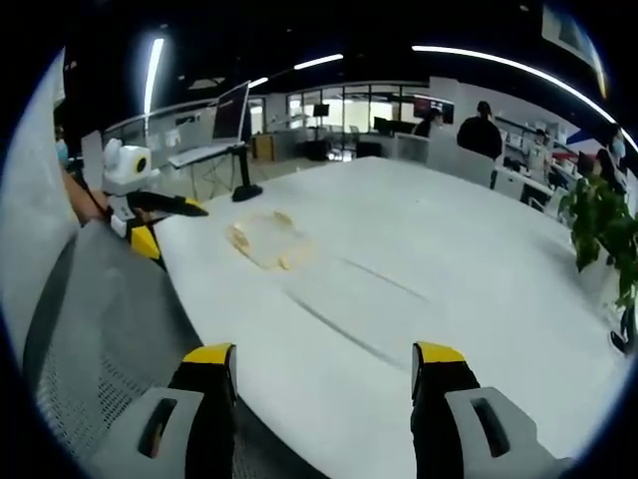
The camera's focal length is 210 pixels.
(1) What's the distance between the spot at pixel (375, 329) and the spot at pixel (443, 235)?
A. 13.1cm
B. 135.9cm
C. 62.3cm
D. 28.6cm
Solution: D
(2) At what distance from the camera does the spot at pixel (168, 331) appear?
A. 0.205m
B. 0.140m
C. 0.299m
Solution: A
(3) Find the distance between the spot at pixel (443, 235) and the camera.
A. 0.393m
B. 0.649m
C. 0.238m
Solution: A
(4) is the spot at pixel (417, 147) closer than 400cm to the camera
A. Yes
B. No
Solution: A
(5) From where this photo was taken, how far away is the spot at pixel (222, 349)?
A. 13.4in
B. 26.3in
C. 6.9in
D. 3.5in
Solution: D
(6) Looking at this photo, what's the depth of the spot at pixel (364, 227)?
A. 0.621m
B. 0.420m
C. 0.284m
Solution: B
